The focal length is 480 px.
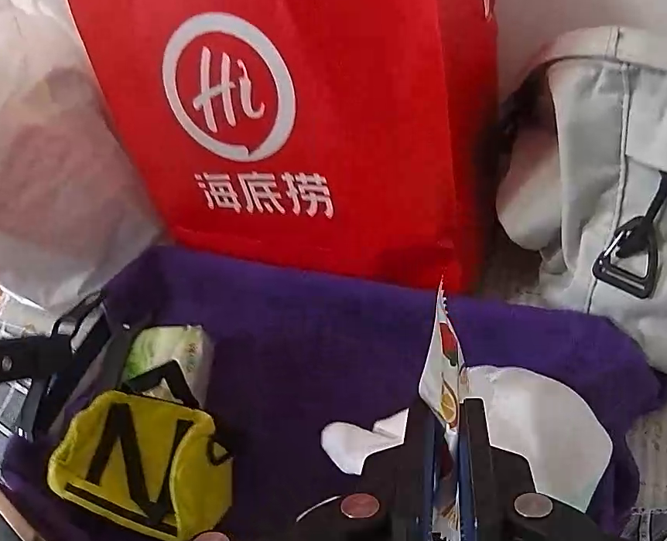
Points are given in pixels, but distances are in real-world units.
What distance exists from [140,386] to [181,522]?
0.273 ft

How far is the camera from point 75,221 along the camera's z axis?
0.325 meters

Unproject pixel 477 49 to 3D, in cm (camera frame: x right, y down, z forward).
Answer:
(6.9, -11.5, 21.8)

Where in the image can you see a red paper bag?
(297, 74)

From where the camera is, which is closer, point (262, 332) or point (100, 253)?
point (262, 332)

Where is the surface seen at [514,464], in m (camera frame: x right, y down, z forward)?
(0.035, 0.039, 0.085)

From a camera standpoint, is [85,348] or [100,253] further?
[100,253]

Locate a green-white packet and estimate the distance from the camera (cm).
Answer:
(173,352), 27.9 cm

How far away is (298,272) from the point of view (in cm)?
29.6

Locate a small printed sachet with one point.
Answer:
[444, 360]

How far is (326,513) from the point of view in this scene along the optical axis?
0.076 meters

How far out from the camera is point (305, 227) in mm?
275

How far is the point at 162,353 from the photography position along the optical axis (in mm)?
280

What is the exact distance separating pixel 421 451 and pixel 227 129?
0.208 meters

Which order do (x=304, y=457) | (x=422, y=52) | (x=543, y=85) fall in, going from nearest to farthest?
(x=422, y=52) < (x=543, y=85) < (x=304, y=457)

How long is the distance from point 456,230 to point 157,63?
0.623 feet

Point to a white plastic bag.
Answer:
(10, 113)

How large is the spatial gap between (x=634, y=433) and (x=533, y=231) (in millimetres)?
123

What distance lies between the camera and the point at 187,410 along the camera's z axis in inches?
9.69

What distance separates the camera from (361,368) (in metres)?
0.269

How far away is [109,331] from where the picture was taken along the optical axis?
323 millimetres
